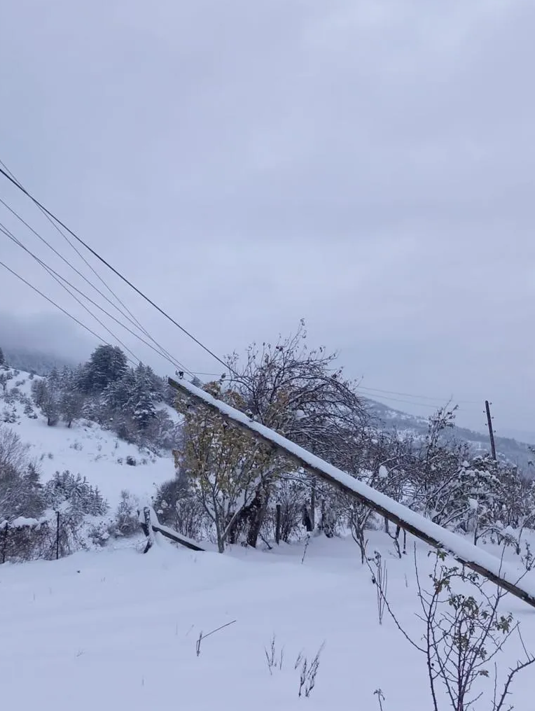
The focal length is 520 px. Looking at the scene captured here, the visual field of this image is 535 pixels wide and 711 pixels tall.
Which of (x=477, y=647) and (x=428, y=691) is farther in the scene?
(x=428, y=691)

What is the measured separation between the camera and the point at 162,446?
57.2 meters

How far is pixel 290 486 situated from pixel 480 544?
14.8ft

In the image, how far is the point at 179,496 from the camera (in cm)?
2173

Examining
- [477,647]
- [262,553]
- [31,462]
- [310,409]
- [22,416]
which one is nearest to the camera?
[477,647]

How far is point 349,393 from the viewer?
12.7 meters

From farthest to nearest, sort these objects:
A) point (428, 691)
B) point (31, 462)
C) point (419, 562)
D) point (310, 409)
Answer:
point (31, 462) > point (310, 409) > point (419, 562) > point (428, 691)

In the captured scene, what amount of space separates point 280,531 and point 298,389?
3.68m

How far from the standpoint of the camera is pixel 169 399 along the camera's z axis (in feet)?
41.5

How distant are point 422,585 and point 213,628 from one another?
348cm

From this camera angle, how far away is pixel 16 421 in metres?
47.7

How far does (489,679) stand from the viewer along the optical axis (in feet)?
12.7

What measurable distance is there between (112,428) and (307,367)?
4895 centimetres

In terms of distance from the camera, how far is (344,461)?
477 inches

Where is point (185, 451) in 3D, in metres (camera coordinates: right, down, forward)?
(-1.59, 1.86, 10.06)

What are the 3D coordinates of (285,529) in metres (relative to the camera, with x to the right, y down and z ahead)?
(0.42, 4.38, 13.37)

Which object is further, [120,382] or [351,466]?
[120,382]

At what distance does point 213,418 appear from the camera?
9835mm

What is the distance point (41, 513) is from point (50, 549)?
769 cm

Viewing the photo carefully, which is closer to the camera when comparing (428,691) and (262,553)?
(428,691)

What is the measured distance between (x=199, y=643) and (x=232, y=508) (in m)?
6.00

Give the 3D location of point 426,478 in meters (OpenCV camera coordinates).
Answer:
(3.86, 3.02, 13.26)

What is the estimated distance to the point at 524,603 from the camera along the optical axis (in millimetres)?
6433
